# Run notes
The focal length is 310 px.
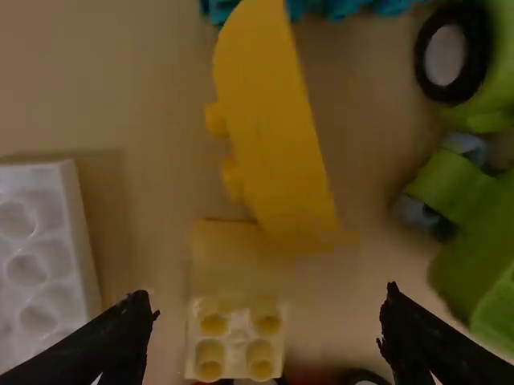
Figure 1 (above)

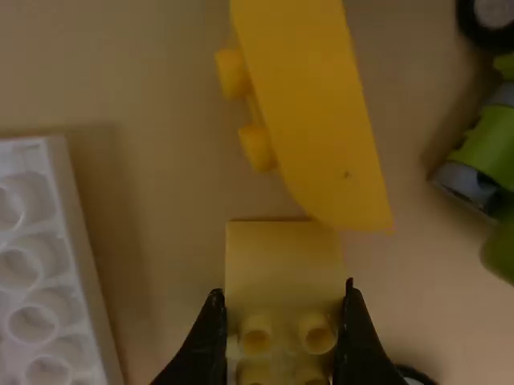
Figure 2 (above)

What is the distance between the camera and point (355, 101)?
63 mm

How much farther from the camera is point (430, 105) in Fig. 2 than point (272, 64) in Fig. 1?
26 mm

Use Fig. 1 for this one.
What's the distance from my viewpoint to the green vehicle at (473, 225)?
97 mm

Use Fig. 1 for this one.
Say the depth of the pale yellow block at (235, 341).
109 mm

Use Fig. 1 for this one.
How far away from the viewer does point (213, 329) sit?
108 mm

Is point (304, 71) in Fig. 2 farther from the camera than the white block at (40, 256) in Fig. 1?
Nope

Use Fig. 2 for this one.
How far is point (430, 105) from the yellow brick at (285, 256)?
66 mm

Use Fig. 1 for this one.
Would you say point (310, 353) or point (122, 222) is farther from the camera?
Point (310, 353)

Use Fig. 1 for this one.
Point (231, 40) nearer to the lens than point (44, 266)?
Yep

